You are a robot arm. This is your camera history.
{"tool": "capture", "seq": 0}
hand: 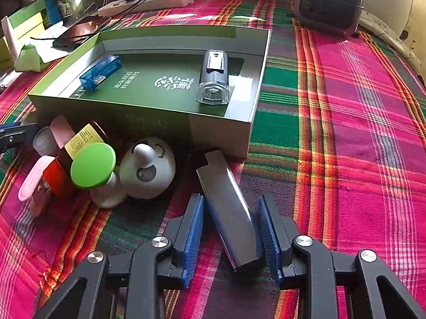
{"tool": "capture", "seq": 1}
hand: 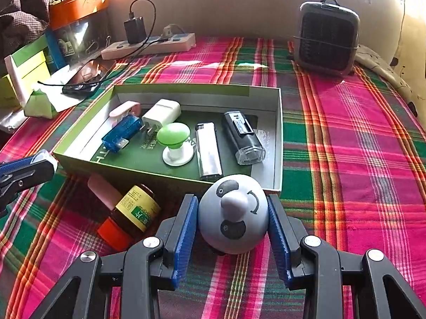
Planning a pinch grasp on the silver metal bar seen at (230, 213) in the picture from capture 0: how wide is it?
Best guess: 2.0 centimetres.
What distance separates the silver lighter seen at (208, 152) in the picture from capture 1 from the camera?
It's about 21.6 centimetres away.
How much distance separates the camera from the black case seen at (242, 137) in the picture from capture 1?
Roughly 21.4 centimetres from the viewpoint.
